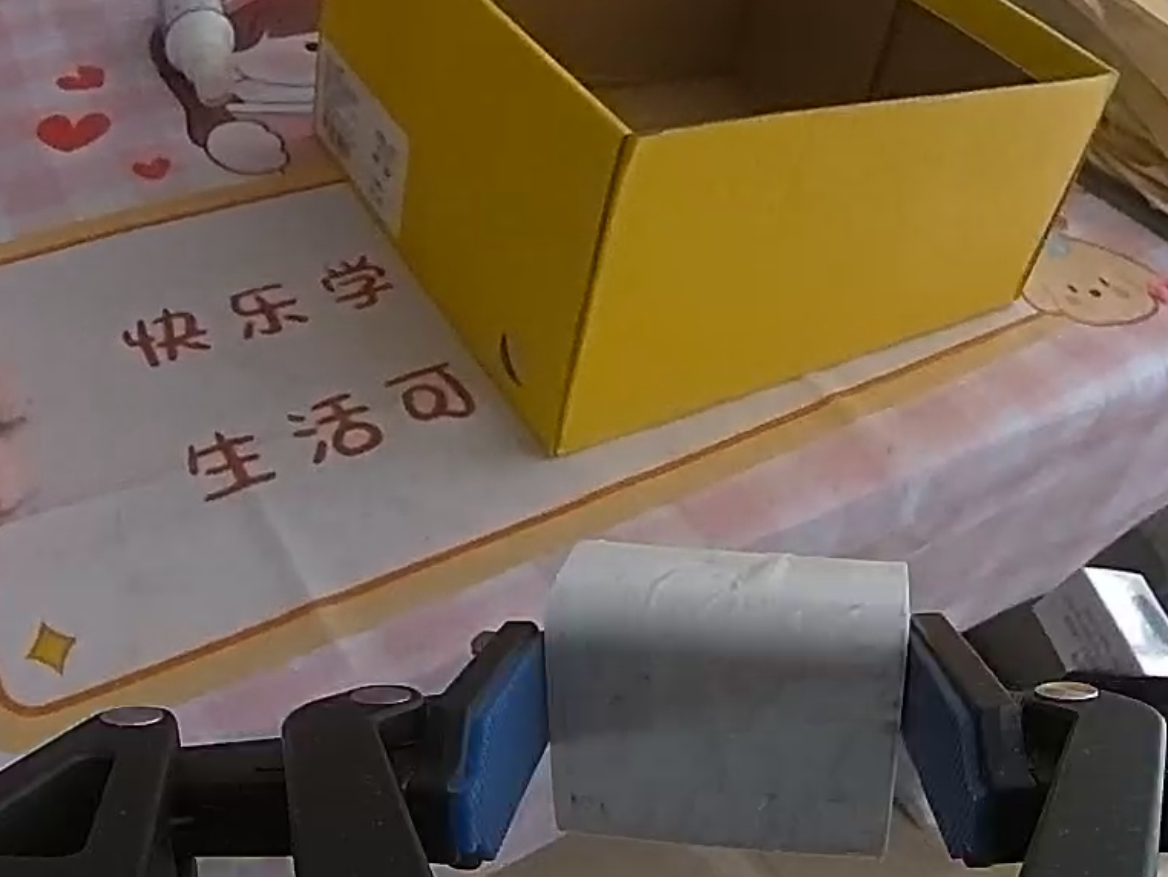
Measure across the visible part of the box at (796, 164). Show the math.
Physical size ≈ 28.3 cm
Endpoints: (343, 162), (1076, 166)
Apparent size = √((1076 - 343)² + (166 - 162)²) = 733 px
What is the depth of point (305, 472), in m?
0.32
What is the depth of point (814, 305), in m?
0.39
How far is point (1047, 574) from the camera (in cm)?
58.5
